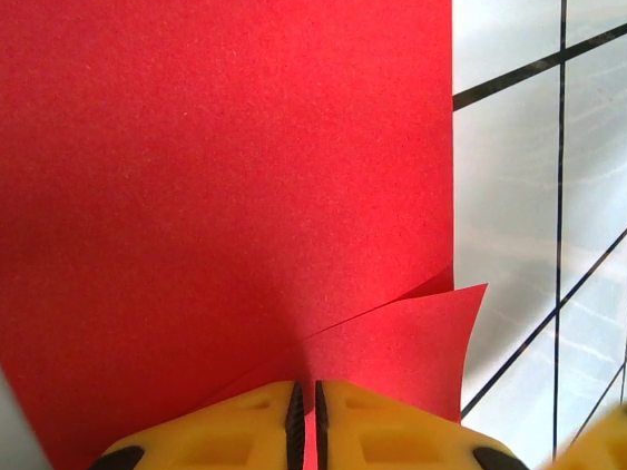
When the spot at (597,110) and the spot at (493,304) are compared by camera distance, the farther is the spot at (597,110).
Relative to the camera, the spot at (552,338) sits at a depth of 189 millimetres.
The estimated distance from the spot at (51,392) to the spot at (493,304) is 130 millimetres.
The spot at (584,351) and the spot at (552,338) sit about 48 millimetres from each other.
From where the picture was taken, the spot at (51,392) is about 62 millimetres away.
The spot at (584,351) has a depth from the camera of 221 millimetres.
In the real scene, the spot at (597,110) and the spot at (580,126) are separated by 16 millimetres, point to point.
